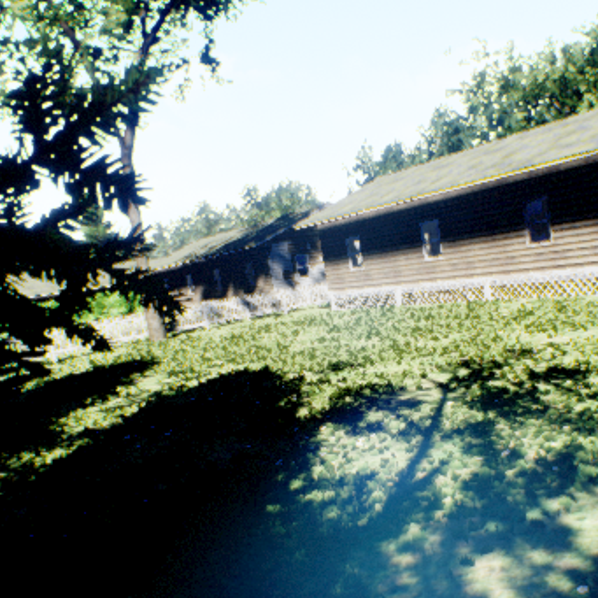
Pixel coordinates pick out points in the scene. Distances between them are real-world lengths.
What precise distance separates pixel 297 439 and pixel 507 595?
4516 millimetres

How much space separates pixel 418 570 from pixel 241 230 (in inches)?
1785

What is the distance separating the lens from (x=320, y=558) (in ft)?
13.7

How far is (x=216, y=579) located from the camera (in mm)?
4091

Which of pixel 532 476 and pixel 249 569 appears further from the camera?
pixel 532 476

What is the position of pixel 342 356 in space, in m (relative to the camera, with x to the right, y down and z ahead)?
(1.09, 1.43, 13.63)

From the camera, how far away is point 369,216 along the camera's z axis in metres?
26.1

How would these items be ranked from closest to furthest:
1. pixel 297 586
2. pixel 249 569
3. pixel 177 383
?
pixel 297 586 → pixel 249 569 → pixel 177 383

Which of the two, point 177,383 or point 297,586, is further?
point 177,383

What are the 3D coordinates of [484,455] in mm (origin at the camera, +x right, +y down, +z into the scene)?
(2000, 1675, 5702)

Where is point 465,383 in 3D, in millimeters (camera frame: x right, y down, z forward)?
(2856, 1436, 9260)

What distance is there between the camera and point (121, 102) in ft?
5.56

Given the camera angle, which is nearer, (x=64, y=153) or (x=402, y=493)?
(x=64, y=153)

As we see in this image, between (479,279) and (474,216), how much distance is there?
238 centimetres

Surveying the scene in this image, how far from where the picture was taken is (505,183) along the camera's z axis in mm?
19900

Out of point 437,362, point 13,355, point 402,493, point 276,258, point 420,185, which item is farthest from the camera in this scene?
point 276,258

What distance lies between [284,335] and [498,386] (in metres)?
12.4

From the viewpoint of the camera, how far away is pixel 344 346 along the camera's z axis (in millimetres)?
15728

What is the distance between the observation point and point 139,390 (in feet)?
45.2

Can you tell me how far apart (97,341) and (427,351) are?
36.6 ft

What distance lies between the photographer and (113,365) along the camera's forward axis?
20484mm

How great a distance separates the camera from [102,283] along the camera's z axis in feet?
184

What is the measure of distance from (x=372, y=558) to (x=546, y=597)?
133cm
